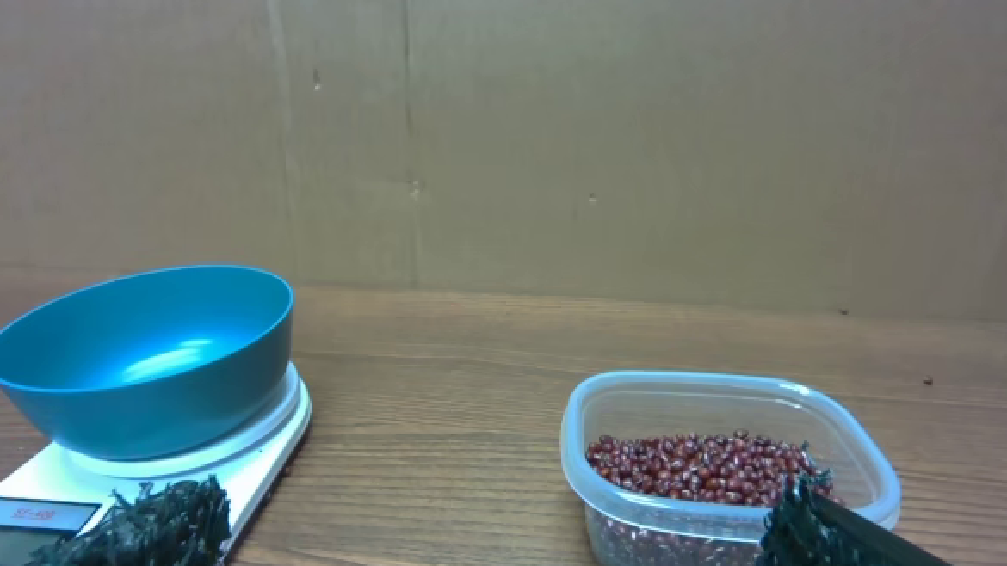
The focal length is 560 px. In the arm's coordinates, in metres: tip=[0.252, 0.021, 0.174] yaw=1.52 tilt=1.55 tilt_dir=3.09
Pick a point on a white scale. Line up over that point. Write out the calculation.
White scale: at (52, 499)
Spot straight below the gripper: below the picture
Gap right in the picture ≈ -0.256 m
Gap up in the picture ≈ 0.165 m
Picture right, in the arm's axes = (cos(yaw), sin(yaw)) = (cos(1.52), sin(1.52)) = (0.051, 0.999)
Picture up, in the arm's axes = (-sin(yaw), cos(yaw)) = (-0.999, 0.051)
Move = gap right × picture right + gap up × picture up = -0.256 × (0.051, 0.999) + 0.165 × (-0.999, 0.051) = (-0.178, -0.247) m
Goal = tip + move = (0.252, 0.021) + (-0.178, -0.247) = (0.074, -0.226) m
Distance to move = √((-0.178)² + (-0.247)²) = 0.304 m
Lined up to begin with (within 0.02 m)? 0.304 ≥ 0.02, so no
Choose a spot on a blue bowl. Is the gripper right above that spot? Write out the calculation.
Blue bowl: at (140, 363)
Spot straight below the gripper: below the picture
Gap right in the picture ≈ -0.263 m
Gap up in the picture ≈ 0.273 m
Picture right, in the arm's axes = (cos(yaw), sin(yaw)) = (cos(1.52), sin(1.52)) = (0.051, 0.999)
Picture up, in the arm's axes = (-sin(yaw), cos(yaw)) = (-0.999, 0.051)
Move = gap right × picture right + gap up × picture up = -0.263 × (0.051, 0.999) + 0.273 × (-0.999, 0.051) = (-0.286, -0.249) m
Goal = tip + move = (0.252, 0.021) + (-0.286, -0.249) = (-0.034, -0.228) m
Distance to move = √((-0.286)² + (-0.249)²) = 0.379 m
Lined up (within 0.02 m)? 0.379 ≥ 0.02, so no
